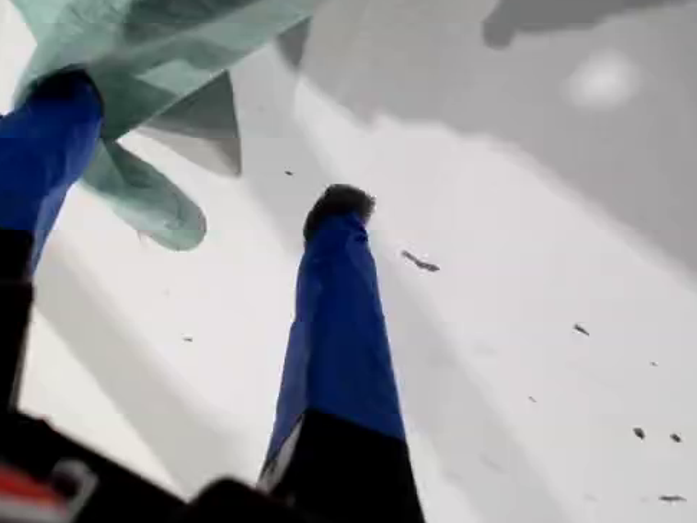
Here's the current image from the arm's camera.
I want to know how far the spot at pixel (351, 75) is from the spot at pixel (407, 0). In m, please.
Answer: 0.025 m.
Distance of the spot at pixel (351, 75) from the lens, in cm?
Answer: 18.8 cm.
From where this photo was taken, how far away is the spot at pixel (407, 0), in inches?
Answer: 6.7 in.
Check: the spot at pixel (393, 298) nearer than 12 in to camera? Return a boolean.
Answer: True
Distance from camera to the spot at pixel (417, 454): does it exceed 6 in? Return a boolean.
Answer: True
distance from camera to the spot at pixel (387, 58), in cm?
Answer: 18.0 cm.
